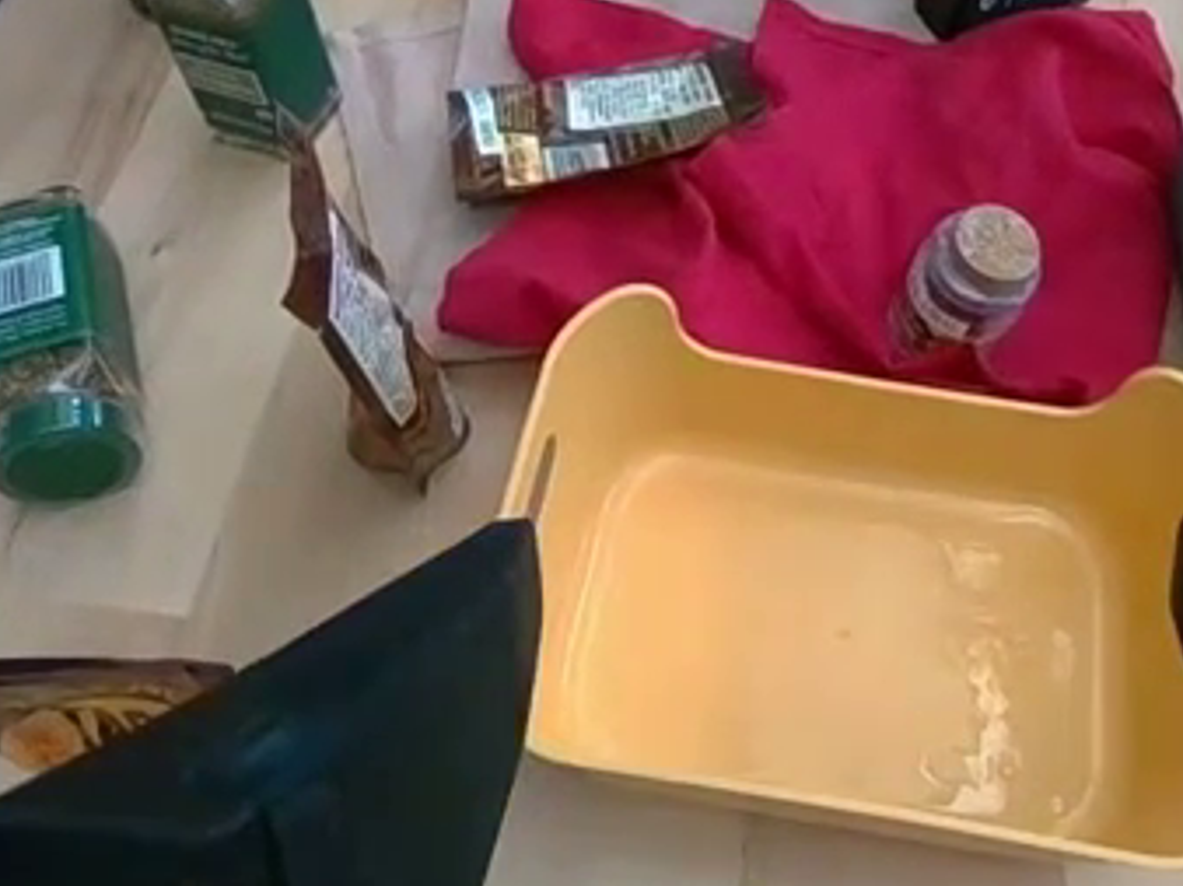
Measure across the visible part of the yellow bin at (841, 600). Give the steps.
Actual size ≈ 13.4 cm
Edges: (852, 813), (917, 387)
Apparent size = √((917 - 852)² + (813 - 387)²) = 431 px
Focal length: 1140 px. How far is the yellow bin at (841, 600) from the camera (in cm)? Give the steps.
Distance = focal length × actual size / apparent size = 1140 × 13.4 / 431 = 35.4 cm
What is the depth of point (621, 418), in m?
0.381
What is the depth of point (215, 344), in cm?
42.3
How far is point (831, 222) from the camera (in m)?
0.440
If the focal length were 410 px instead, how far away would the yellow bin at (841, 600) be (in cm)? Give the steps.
Distance = focal length × actual size / apparent size = 410 × 13.4 / 431 = 12.7 cm
